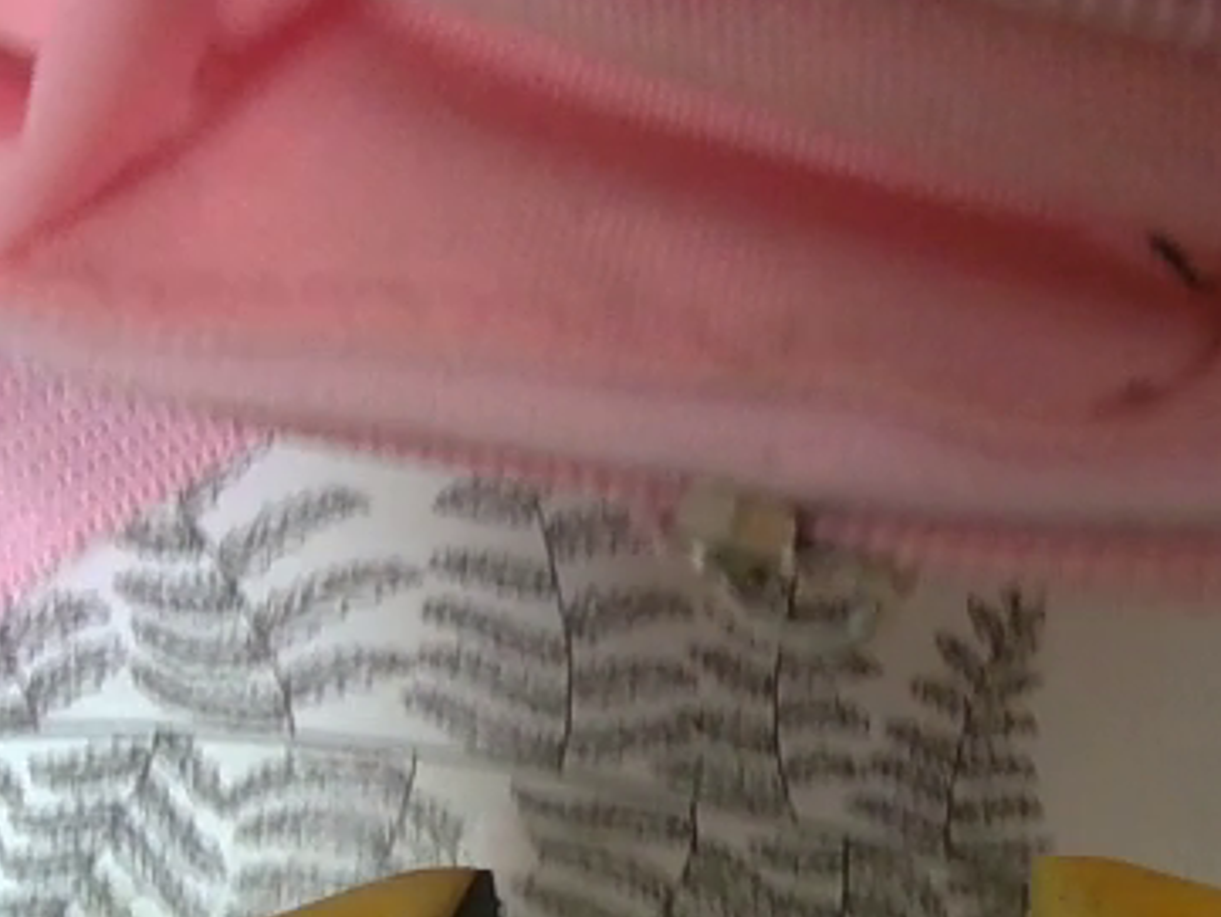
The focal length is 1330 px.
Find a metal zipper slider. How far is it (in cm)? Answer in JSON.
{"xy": [796, 593], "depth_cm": 11.2}
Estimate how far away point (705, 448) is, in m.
0.101
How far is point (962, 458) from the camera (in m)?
0.102
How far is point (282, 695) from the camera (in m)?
0.117
